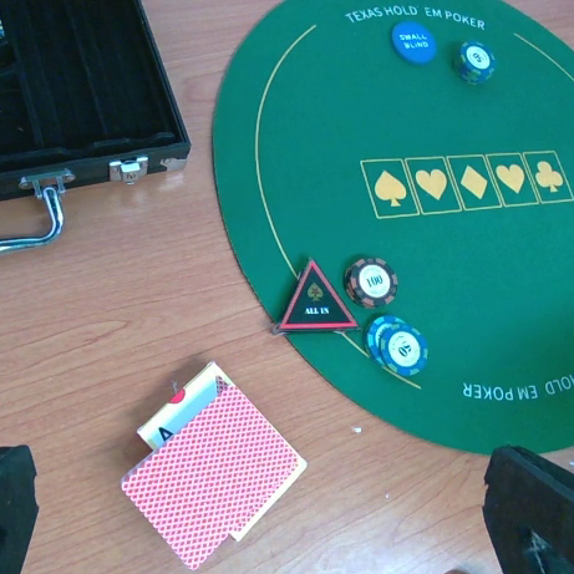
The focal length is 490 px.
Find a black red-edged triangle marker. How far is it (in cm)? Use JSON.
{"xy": [315, 310], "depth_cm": 35.8}
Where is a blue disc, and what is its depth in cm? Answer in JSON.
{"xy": [415, 42], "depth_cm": 47.4}
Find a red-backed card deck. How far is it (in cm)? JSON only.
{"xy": [218, 473], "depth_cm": 29.1}
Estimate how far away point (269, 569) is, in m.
0.312
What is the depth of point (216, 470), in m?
0.291
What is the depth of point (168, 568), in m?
0.297
